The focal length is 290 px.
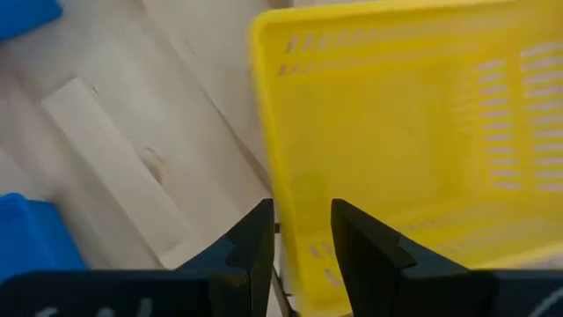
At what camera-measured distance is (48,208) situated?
25.6 cm

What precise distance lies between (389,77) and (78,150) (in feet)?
0.950

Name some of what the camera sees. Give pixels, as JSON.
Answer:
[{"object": "side wall", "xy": [296, 198]}]

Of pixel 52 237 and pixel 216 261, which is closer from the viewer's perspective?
pixel 216 261

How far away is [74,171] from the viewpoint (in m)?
0.274

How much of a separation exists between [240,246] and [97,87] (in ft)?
0.931

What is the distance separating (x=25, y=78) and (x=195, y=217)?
0.205 metres

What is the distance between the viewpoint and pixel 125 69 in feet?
0.921

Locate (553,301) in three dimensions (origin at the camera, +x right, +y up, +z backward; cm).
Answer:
(3.5, -1.8, -3.6)

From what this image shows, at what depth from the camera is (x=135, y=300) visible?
3.5 cm

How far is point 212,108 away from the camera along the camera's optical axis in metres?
0.295

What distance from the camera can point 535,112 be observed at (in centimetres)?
21.2

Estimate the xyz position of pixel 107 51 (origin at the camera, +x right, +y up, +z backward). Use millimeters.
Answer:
(-168, 107, -278)

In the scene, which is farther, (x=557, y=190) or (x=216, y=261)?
(x=557, y=190)

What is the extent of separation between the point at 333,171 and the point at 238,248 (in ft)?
0.524

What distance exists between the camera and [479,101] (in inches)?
9.22

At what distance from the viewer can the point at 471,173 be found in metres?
0.240
